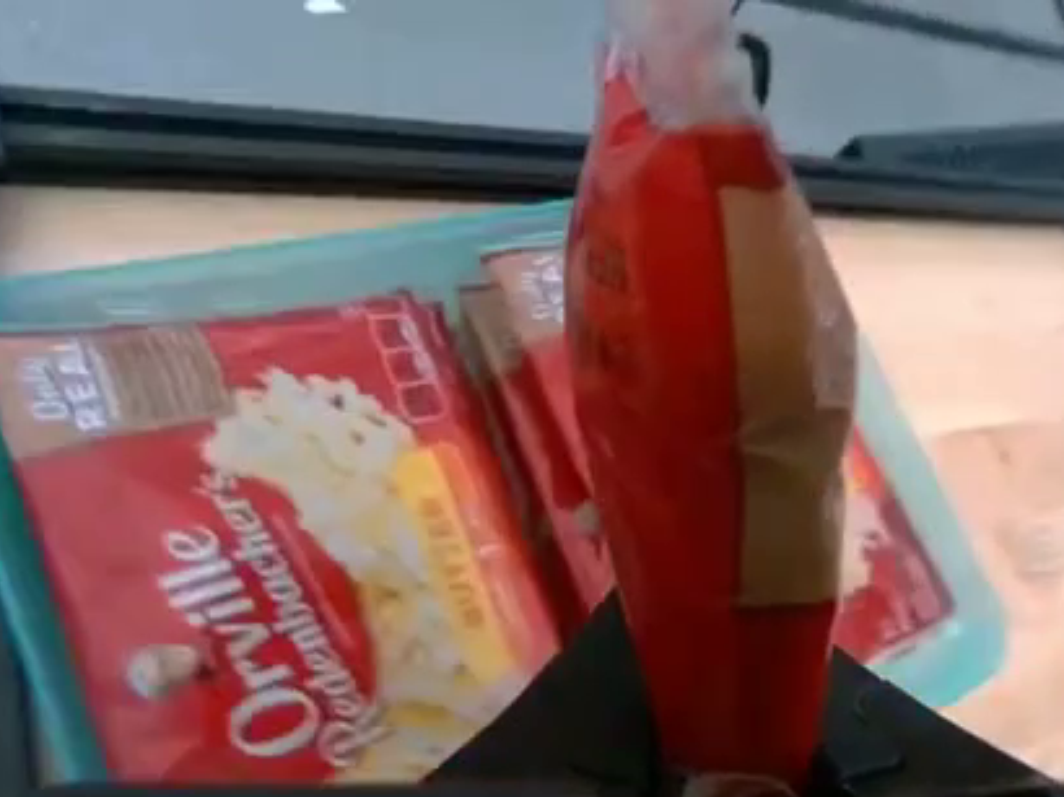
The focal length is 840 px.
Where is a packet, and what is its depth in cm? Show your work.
Location: (307, 624)
Edge pixels: (56, 598), (495, 462)
Size in pixels = √((495 − 56)² + (598 − 462)²) = 460 px
Actual size ≈ 10.2 cm
Depth = focal length × actual size / size in pixels = 840 × 10.2 / 460 = 18.6 cm
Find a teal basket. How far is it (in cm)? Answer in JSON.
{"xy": [445, 250], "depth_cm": 24.1}
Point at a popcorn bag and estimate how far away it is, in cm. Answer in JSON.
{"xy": [712, 320], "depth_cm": 5.9}
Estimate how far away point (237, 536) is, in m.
0.181
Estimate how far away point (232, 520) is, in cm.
18.2
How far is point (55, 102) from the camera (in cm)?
23.6
